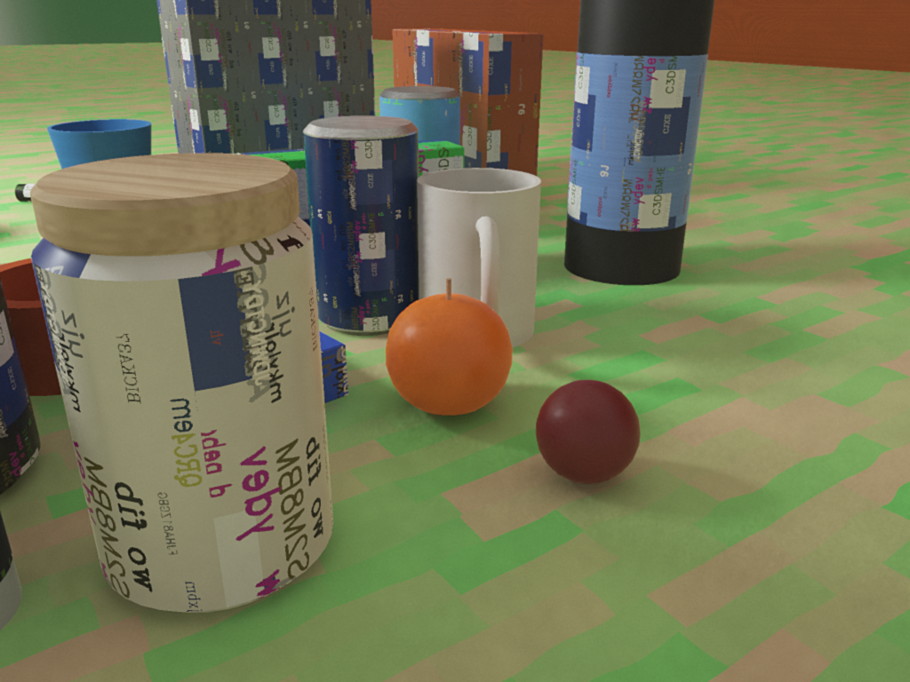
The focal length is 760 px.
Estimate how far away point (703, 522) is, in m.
0.295
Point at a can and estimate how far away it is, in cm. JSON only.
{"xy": [363, 219], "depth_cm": 43.1}
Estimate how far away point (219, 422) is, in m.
0.220
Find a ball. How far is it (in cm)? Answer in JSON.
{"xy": [587, 432], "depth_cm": 29.6}
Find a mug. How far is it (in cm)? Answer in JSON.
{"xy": [459, 245], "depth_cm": 41.9}
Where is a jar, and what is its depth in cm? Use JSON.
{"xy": [188, 371], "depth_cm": 21.1}
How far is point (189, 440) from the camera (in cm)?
21.9
